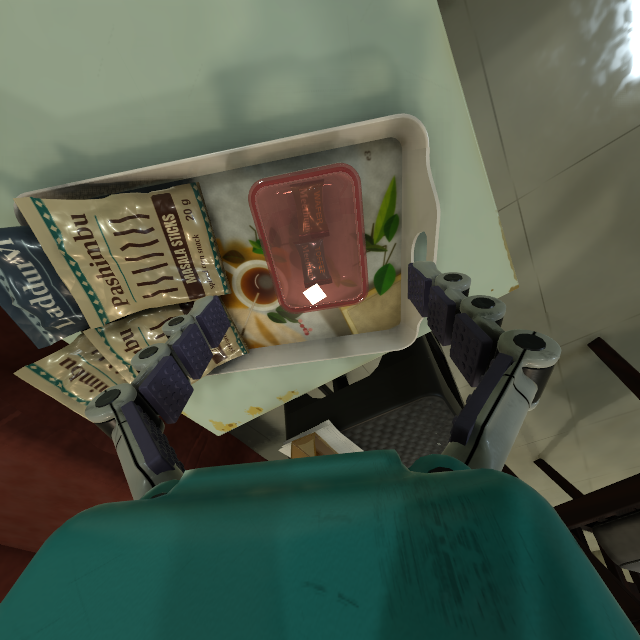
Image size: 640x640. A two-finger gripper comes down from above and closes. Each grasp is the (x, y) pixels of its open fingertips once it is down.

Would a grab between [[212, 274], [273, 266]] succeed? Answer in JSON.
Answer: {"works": false, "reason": "finger_hits_object"}

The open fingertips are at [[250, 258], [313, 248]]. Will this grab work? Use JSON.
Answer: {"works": true}

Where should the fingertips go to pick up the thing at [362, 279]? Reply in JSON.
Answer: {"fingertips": [[259, 252], [299, 244]]}

